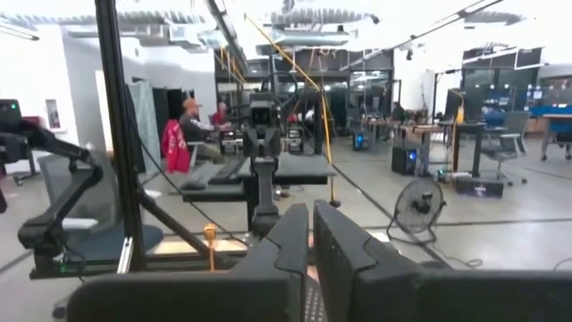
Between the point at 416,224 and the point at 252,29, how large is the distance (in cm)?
404.1

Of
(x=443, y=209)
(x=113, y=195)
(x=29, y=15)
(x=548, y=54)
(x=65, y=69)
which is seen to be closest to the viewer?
(x=113, y=195)

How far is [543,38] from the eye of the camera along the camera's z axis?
5071 mm

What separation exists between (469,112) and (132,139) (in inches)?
178.98

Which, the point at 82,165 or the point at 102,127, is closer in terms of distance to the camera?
the point at 82,165

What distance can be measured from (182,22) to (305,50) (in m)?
2.542

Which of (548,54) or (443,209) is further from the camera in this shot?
(548,54)

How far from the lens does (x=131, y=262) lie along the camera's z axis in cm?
77.3

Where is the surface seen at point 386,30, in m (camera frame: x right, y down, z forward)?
(1.927, -2.477, 5.370)

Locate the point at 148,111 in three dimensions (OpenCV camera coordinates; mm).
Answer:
(-2536, -983, 5431)

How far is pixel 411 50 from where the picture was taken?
551.3cm

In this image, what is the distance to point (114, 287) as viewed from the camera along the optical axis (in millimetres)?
34

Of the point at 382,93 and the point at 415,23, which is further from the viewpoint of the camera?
the point at 382,93

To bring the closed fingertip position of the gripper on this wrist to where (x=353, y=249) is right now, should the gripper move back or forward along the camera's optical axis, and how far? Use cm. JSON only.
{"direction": "back", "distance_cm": 4.0}

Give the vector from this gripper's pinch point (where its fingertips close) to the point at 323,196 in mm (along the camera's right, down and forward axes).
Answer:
(541, 437, 3920)

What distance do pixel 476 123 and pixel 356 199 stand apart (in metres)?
1.971

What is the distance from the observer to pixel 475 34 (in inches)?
205.36

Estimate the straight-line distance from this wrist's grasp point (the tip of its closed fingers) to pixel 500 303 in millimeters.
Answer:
76

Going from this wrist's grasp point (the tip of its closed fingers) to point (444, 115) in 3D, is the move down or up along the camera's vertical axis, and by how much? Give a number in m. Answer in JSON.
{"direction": "up", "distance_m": 0.749}

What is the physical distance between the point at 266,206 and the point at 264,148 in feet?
0.898

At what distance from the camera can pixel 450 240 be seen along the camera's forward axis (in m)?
2.713

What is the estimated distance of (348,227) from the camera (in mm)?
79

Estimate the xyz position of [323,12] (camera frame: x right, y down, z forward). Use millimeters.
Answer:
(638, -2418, 4625)

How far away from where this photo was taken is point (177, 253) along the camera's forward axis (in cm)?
86.9

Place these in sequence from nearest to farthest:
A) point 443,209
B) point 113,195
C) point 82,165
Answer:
point 82,165 → point 113,195 → point 443,209

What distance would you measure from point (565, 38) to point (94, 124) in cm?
845.8

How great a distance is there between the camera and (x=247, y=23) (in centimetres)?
476.5
